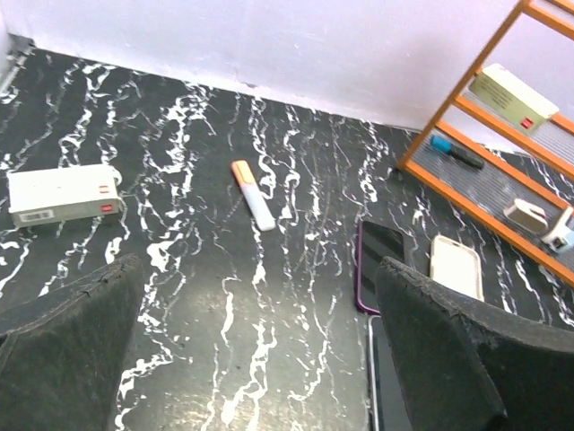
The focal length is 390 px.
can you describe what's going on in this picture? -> a gripper with two dark fingers is held over a dark marbled surface with a pale box, an orange and white pen-shaped item, a dark phone-like slab and a small cream tray on it. on the right there's an orange-brown slatted rack holding another box and a few small items. a plain pale wall runs along the back.
Less than 40 cm from the camera: is that where the marker seen at <253, 194> is? -> no
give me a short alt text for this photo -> gripper above scattered items beside a slatted rack
Measure the surface at <35, 83> to the marker seen at <253, 194>, straight line. -> about 36.9 cm
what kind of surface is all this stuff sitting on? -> it's a shiny black surface with white marble-style veins.
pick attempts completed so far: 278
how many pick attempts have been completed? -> 278 pick attempts
